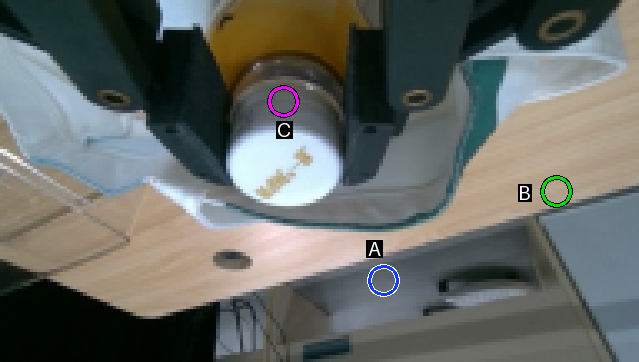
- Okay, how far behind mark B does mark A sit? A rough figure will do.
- 145 cm.
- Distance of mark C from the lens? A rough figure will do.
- 8 cm.
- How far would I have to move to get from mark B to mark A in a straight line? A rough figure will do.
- 153 cm.
